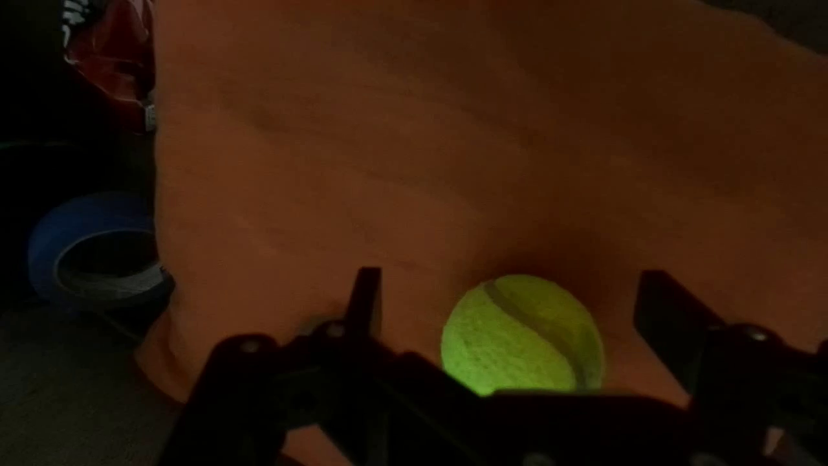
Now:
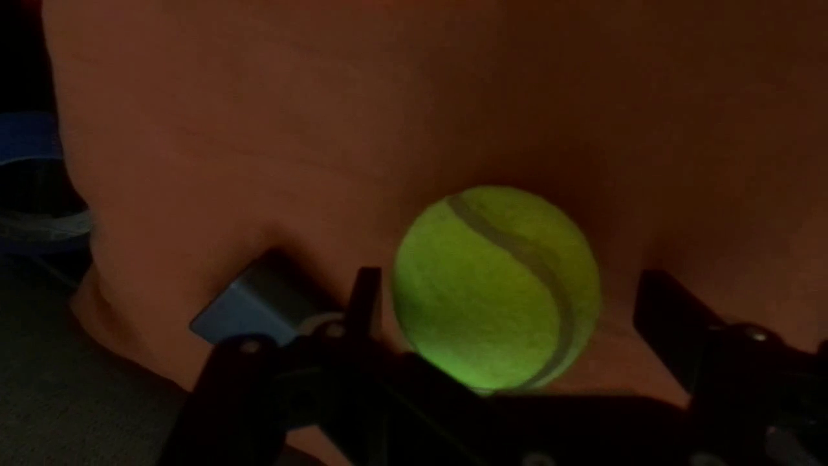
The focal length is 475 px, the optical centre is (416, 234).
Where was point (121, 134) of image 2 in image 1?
[214, 229]
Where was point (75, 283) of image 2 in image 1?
[135, 336]
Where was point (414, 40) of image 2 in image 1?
[457, 167]
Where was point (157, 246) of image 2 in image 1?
[236, 316]
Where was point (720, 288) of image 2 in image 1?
hidden
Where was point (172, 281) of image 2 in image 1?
hidden
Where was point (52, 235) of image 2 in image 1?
[117, 293]
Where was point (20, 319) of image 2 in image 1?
[91, 370]
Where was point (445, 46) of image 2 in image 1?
[480, 172]
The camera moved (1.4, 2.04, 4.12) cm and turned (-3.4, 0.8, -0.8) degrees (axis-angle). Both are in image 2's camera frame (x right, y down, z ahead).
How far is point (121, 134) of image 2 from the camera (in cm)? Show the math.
Same point in image 1: (214, 229)
Lens distortion: small
Without the rotation = (214, 229) rotated by (3.4, -0.8, 0.8) degrees = (206, 198)
Shift in x = 206 − 121 = 85 px
Pixels from centre = 206 − 416 = -210 px
Depth = (focal length × move right − pixels from centre × move ahead) / shift = (475 × 1.4 − (-210) × 4.12) / 85 = (665 − (-865.2)) / 85 = 1530.2 / 85 = 18.0 cm
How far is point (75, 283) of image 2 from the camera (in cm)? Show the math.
Same point in image 1: (135, 336)
Lens distortion: small
Without the rotation = (135, 336) rotated by (3.4, -0.8, 0.8) degrees = (128, 304)
Shift in x = 128 − 75 = 53 px
Pixels from centre = 128 − 416 = -288 px
Depth = (focal length × move right − pixels from centre × move ahead) / shift = (475 × 1.4 − (-288) × 4.12) / 53 = (665 − (-1186.56)) / 53 = 1851.56 / 53 = 34.9 cm
